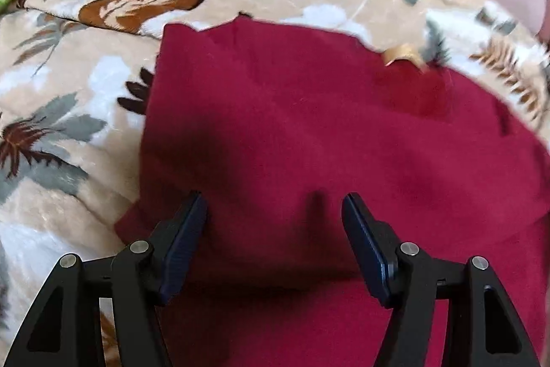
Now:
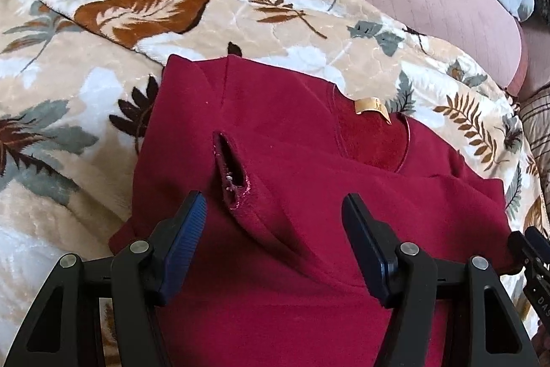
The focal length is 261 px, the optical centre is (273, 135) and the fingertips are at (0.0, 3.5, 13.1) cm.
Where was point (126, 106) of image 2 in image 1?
[135, 86]
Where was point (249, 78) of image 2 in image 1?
[262, 38]
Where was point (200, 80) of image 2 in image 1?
[207, 48]
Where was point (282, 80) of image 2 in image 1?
[300, 37]
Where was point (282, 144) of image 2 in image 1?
[307, 99]
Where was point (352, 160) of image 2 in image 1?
[388, 113]
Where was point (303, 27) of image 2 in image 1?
out of view
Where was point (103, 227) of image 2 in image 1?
[111, 212]
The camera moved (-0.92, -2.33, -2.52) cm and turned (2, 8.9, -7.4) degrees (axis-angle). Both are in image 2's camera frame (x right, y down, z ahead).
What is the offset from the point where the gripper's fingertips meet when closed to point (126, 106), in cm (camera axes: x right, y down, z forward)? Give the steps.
Same point in image 1: (135, 86)
Lens distortion: large, but it has little effect on this depth
Without the rotation = (135, 86) rotated by (-2, -8.9, 7.4) degrees = (87, 69)
Shift in x = 87 - 126 = -39 px
Pixels from centre = 87 - 273 = -186 px
Depth = (focal length · move right - pixels from centre · move ahead) / shift = (261 · (-0.92) - (-186) · (-2.52)) / (-39) = (-240.12 - 468.72) / (-39) = -708.84 / (-39) = 18.2 cm
Right of the camera ≈ -11.6 cm
Down from the camera ≈ -2.3 cm
From the fingertips = (right, down, depth) - fingertips = (-11.6, -2.3, 18.2) - (0.0, 3.5, 13.1) = (-11.6, -5.8, 5.1) cm
If I closed now, would that point be between the fingertips? no
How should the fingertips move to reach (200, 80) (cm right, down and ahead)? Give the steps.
Same point in image 1: (207, 48)
Lens distortion: too large to triangulate
Depth ≈ 17.0 cm
Right of the camera ≈ -4.9 cm
Down from the camera ≈ -3.7 cm
From the fingertips = (right, down, depth) - fingertips = (-4.9, -3.7, 17.0) - (0.0, 3.5, 13.1) = (-4.9, -7.2, 3.9) cm
If I closed now, would that point be between the fingertips? no
